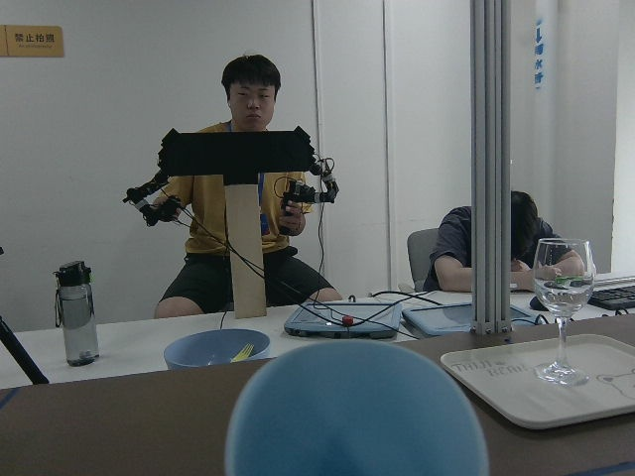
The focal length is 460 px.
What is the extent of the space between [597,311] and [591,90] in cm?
165.7

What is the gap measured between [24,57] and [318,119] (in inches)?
59.70

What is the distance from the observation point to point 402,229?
2842 millimetres

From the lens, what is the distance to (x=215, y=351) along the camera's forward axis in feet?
3.065

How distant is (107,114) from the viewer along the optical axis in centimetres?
237.6

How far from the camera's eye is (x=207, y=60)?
2465 millimetres

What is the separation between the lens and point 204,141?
50.52 inches

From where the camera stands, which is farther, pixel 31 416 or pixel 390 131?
pixel 390 131

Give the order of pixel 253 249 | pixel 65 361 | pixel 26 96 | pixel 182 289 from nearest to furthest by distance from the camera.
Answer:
1. pixel 65 361
2. pixel 253 249
3. pixel 182 289
4. pixel 26 96

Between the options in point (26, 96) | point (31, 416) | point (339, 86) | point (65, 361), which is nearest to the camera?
point (31, 416)

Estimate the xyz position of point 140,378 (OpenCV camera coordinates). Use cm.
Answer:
(-27.6, 21.4, 71.7)

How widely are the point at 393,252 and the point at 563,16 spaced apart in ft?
5.279

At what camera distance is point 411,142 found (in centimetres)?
279.4

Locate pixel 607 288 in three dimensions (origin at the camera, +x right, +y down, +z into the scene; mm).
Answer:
(955, 157, 1517)

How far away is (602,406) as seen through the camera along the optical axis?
1.859 ft

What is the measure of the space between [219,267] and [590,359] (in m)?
1.256

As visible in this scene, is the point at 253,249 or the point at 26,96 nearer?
the point at 253,249

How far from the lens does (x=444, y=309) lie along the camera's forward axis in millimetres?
1261

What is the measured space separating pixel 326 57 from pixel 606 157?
158.0cm

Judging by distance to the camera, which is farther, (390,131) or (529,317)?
(390,131)

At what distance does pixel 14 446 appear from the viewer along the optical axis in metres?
0.539

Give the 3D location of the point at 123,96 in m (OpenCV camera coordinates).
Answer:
(-1.005, -0.745, 2.384)

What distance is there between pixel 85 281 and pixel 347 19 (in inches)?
86.24
